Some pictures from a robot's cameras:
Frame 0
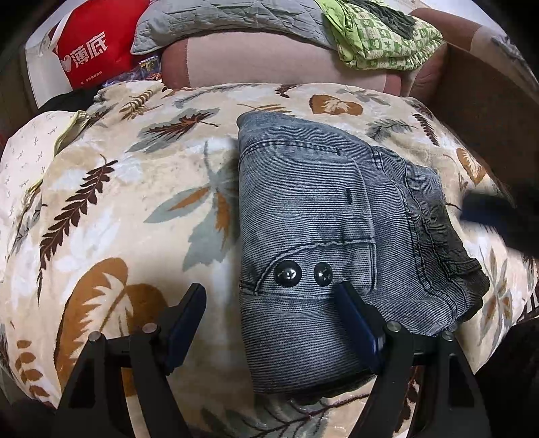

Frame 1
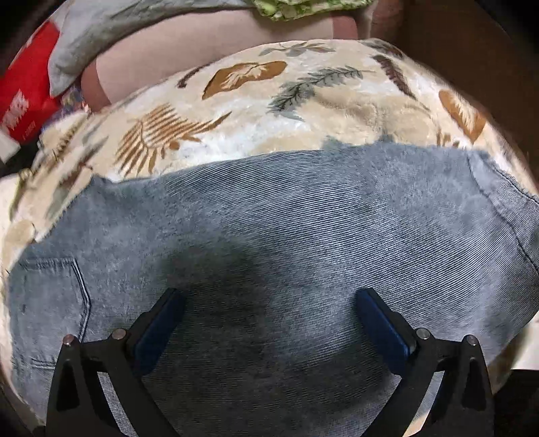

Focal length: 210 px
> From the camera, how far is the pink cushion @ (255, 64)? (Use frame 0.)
approx. 43.2 cm
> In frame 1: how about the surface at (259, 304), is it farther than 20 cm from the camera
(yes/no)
no
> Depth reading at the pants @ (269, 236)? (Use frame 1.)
approx. 10.9 cm
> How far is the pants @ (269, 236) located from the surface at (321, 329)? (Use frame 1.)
approx. 5.5 cm
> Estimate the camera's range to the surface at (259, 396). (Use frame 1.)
approx. 7.5 cm
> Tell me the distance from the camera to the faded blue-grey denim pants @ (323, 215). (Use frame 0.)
approx. 11.8 cm
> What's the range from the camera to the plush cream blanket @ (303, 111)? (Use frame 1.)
approx. 18.5 cm
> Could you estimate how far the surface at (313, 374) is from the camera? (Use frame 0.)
approx. 7.8 cm
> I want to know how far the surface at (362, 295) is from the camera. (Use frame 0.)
approx. 10.2 cm
